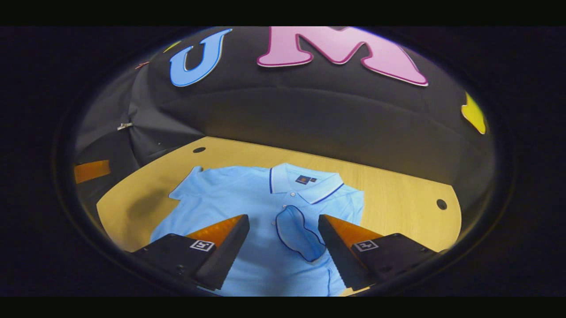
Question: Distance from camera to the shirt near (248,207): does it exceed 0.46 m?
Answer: No.

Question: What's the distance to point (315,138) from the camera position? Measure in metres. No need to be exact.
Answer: About 0.37 m.

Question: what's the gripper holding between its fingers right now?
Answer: nothing, it's empty

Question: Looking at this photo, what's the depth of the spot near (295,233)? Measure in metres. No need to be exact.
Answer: About 0.20 m.

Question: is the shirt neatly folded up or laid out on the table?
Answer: it's laid out on the table, not neatly folded up.

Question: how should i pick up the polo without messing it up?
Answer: pinch the fabric gently and lift it slowly so it doesn't bunch up or snag.

